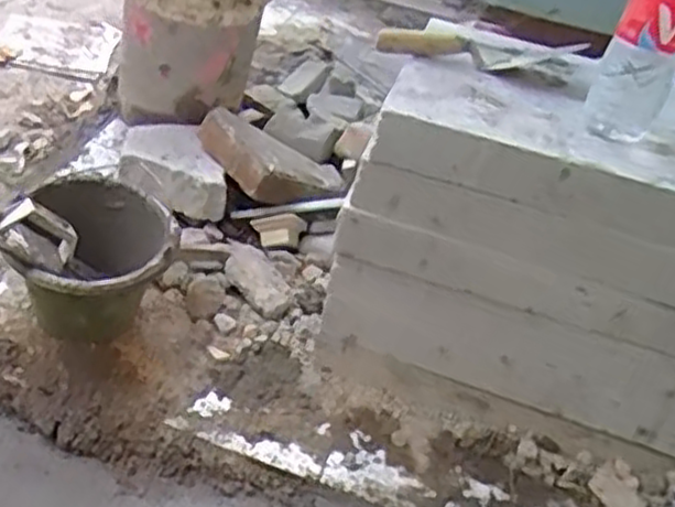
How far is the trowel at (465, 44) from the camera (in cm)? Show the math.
Edge pixels: (377, 35), (583, 51)
True span ≈ 30.0 cm
Span in pixels = √((583 - 377)² + (51 - 35)²) = 207 px
Focal length ≈ 820 px
Depth = focal length · true span / span in pixels = 820 · 30.0 / 207 = 118.8 cm
